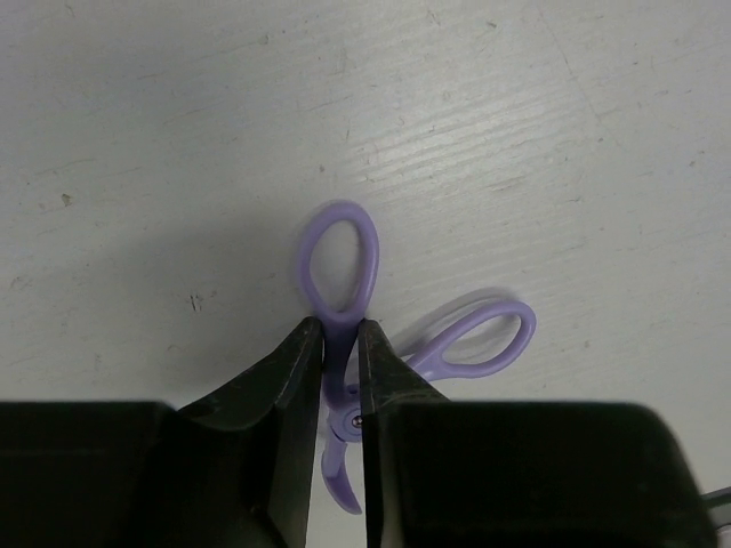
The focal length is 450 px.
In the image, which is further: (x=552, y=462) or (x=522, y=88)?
(x=522, y=88)

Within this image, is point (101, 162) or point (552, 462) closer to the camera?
point (552, 462)

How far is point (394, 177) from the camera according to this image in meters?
0.131

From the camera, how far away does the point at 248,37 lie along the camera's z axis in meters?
0.108

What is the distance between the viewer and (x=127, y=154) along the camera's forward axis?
0.386 ft

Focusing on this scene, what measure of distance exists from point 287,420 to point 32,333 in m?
0.111

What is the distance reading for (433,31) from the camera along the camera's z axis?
0.113 m

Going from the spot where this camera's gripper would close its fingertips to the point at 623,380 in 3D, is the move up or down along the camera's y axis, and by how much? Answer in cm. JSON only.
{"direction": "down", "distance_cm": 2.6}

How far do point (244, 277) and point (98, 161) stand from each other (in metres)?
0.051

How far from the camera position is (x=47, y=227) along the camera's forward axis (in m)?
0.124

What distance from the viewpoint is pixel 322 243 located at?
13.7 centimetres

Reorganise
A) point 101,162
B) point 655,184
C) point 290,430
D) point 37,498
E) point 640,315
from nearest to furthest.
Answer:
point 37,498 < point 290,430 < point 101,162 < point 655,184 < point 640,315

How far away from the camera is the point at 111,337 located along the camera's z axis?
144 millimetres

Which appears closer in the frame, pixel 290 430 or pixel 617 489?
pixel 617 489

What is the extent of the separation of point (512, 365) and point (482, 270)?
47mm

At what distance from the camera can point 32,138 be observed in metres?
0.113

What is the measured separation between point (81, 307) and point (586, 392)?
0.628 feet

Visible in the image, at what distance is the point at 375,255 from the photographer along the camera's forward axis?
0.140 metres

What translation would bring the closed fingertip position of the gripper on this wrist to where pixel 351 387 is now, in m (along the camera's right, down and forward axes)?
(0.003, 0.022, 0.009)

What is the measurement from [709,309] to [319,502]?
7.07 inches

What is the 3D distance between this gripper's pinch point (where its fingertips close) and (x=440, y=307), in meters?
0.035

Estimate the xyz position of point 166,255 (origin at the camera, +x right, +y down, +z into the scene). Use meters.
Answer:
(-0.057, -0.007, 0.133)

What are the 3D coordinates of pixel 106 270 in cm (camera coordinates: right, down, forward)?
(-7.4, -0.2, 13.2)

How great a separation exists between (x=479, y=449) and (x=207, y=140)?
0.111 meters

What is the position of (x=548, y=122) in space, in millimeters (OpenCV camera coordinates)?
(55, -45, 129)

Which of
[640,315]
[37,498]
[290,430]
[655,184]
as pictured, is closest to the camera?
[37,498]

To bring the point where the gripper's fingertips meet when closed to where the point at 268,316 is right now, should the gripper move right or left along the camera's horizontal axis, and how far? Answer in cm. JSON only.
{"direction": "left", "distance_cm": 2.4}
